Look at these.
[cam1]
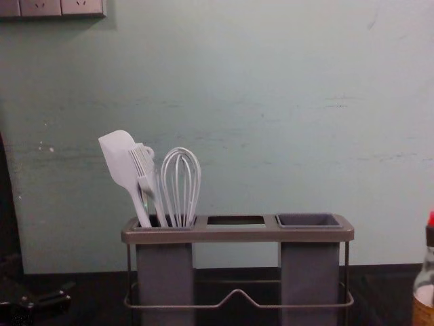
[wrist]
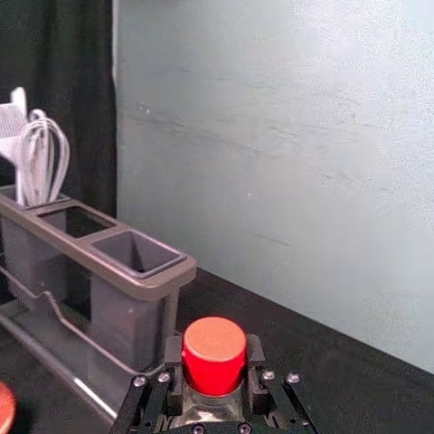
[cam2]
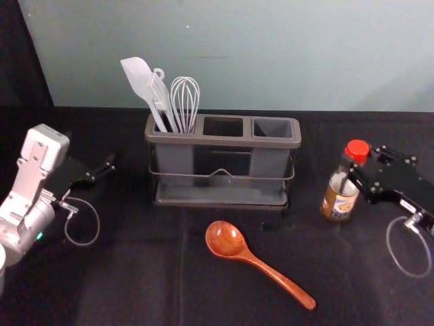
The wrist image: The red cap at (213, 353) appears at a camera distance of 0.13 m.
